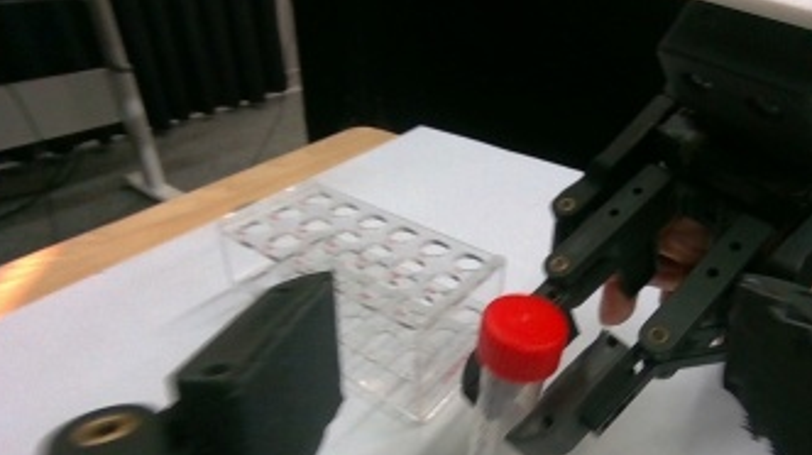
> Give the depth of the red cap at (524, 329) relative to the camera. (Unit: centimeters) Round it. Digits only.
13
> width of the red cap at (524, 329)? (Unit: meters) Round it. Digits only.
0.02
